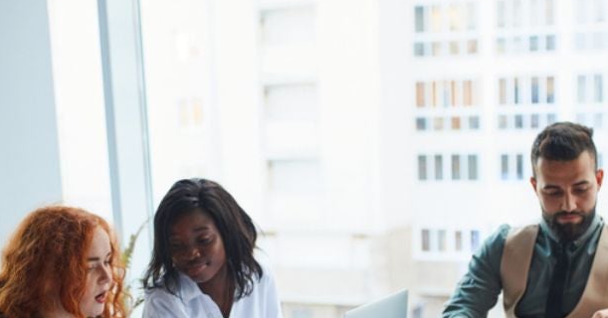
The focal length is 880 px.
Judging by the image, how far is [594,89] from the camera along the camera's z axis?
3411 mm

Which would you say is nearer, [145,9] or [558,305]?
[558,305]

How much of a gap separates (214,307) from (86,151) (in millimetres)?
1749

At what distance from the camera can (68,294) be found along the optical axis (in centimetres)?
198

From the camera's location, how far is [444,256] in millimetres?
3857

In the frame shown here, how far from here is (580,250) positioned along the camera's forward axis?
8.68ft

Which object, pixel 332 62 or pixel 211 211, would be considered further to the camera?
pixel 332 62

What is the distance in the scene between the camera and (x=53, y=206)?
210cm

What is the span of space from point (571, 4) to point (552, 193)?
111cm

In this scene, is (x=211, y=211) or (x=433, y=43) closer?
(x=211, y=211)

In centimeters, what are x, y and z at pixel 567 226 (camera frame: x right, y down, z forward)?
(78, 20, 263)

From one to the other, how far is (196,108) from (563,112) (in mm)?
1785

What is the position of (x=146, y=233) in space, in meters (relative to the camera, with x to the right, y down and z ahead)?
(-0.75, 0.35, 4.20)

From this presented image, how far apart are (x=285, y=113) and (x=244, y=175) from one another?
1.21 feet

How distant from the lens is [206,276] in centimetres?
251

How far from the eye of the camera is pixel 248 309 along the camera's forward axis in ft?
8.62

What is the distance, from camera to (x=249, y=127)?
4357mm

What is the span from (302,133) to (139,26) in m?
0.92

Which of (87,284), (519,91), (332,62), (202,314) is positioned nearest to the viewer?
(87,284)

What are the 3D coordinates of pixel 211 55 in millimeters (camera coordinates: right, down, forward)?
(-456, -509, 4382)

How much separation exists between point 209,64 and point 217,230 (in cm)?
198

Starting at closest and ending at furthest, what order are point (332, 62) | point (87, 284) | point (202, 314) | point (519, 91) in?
point (87, 284), point (202, 314), point (519, 91), point (332, 62)

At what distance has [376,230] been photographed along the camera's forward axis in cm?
416
